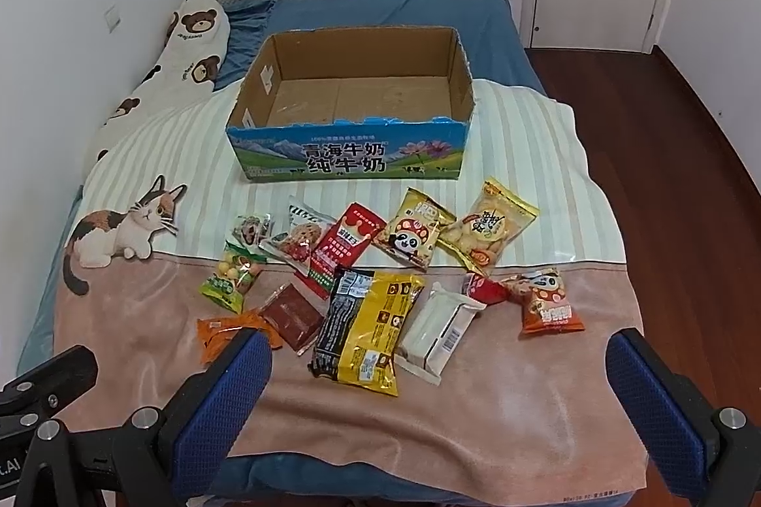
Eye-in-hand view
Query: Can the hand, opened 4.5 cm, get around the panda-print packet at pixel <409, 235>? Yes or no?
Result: No.
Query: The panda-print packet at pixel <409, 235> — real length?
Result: Approximately 9.3 cm.
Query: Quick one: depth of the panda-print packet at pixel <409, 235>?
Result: Approximately 52.5 cm.
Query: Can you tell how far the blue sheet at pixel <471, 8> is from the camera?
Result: Approximately 164.1 cm.
